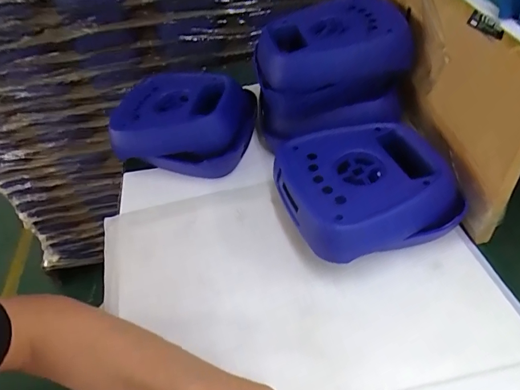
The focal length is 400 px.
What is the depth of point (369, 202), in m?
0.413
